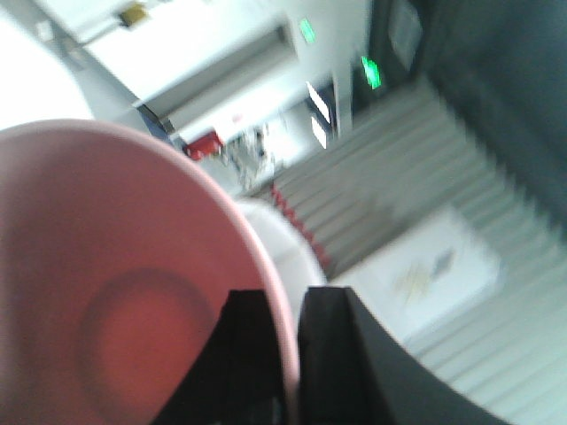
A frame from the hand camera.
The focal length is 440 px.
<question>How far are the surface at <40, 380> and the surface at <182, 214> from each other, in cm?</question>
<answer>About 7.8 cm, straight-line.</answer>
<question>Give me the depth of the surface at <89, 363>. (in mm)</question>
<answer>That's 156 mm.</answer>
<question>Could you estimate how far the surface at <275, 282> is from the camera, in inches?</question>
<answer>About 3.8 in.</answer>
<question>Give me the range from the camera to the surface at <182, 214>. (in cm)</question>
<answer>It's 13.7 cm away.</answer>
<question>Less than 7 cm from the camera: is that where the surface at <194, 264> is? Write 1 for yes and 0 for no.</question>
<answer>0</answer>
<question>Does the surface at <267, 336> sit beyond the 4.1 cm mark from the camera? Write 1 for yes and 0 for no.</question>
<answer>1</answer>
